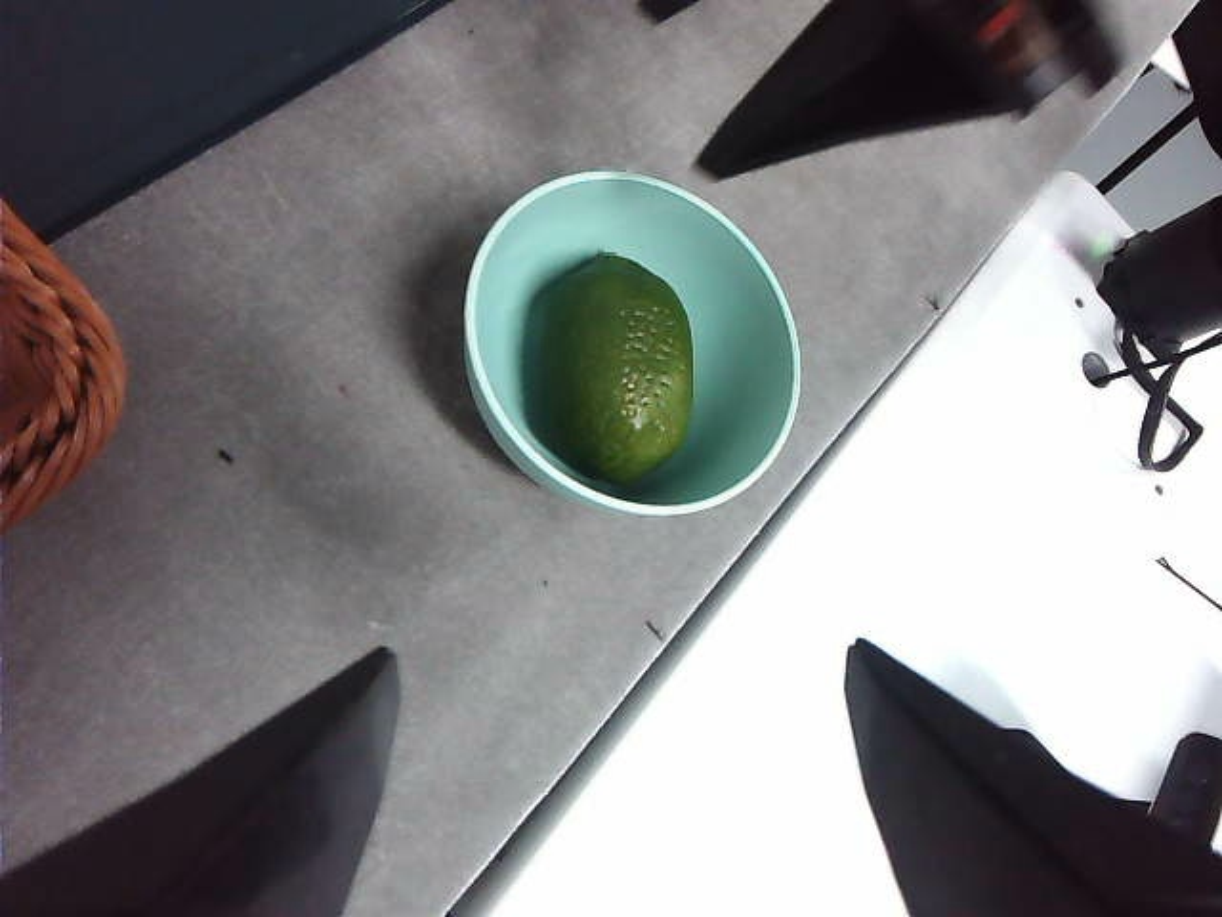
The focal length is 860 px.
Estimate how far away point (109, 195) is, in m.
0.281
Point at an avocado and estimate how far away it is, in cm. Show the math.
Location: (615, 365)
Edges: (618, 258), (618, 486)
Span in pixels = 486 - 258 = 228 px
Actual span ~ 8.1 cm
Depth = focal length * actual span / span in pixels = 860 * 8.1 / 228 = 30.6 cm
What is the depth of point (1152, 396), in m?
0.465
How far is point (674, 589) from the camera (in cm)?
32.7
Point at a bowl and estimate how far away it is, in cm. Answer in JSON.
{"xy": [741, 304], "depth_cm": 32.4}
